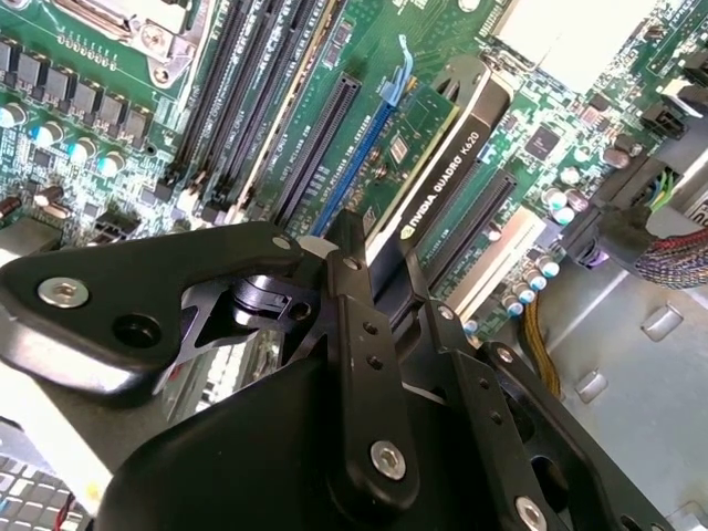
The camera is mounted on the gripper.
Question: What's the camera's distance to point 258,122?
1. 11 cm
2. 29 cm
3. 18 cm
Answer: 3.

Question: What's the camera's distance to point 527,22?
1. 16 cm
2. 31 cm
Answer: 1.

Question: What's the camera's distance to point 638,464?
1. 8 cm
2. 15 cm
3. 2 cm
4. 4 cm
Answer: 2.

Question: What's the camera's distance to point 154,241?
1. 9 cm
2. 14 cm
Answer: 1.

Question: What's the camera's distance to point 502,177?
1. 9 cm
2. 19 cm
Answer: 2.

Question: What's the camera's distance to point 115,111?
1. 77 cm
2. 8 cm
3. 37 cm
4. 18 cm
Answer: 4.

